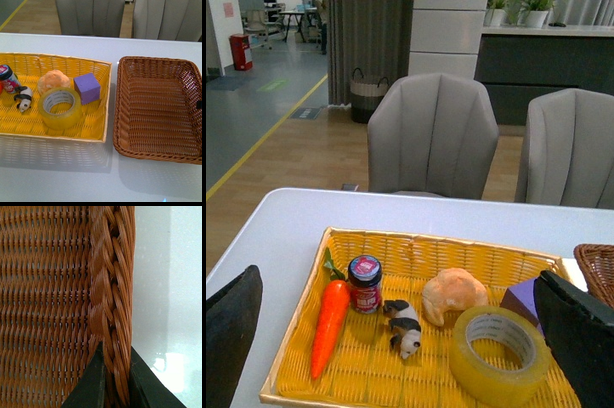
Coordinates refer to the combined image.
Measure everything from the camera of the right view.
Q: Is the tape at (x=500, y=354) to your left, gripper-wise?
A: no
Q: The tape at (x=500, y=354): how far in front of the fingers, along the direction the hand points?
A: roughly 8.3 inches
